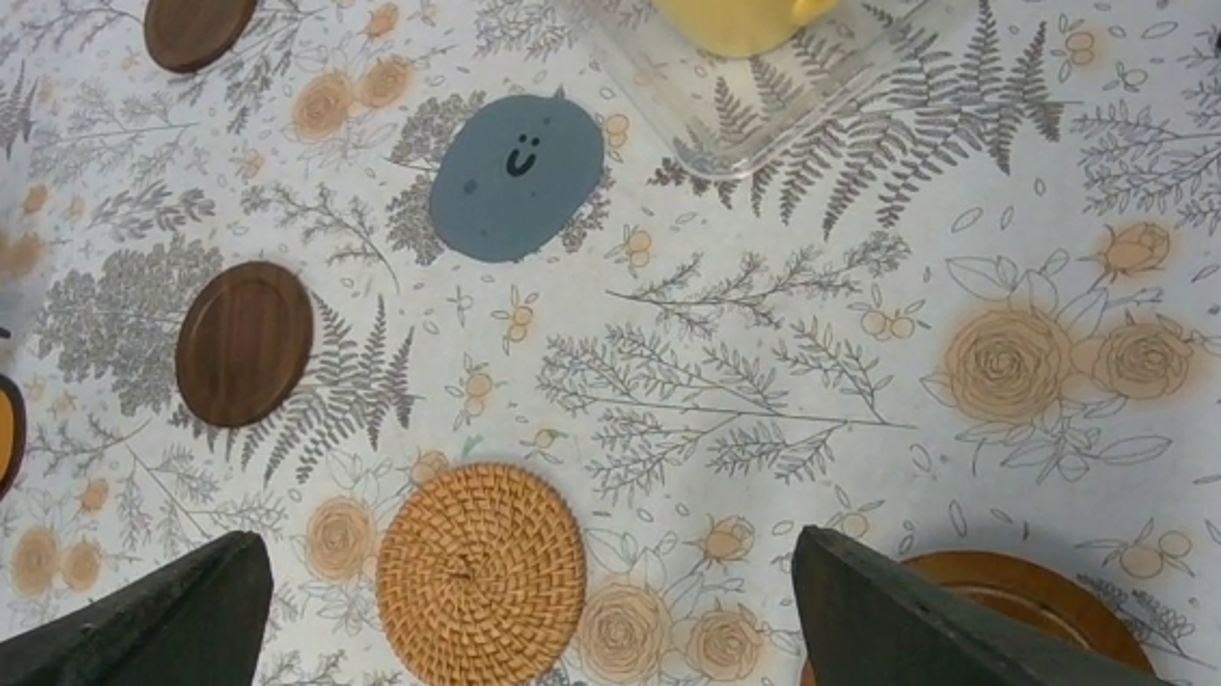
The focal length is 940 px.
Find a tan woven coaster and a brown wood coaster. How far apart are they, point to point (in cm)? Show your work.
Tan woven coaster: pixel (477, 579), depth ≈ 39.6 cm
Brown wood coaster: pixel (242, 341), depth ≈ 48.5 cm
Difference across the image ≈ 16.9 cm
Depth difference = 48.5 - 39.6 = 8.9 cm
Total distance = √(difference across the image² + depth difference²) = √(16.9² + 8.9²) = 19.1 cm
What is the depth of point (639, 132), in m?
0.41
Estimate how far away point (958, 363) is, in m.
0.33
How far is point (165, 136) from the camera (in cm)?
55.8
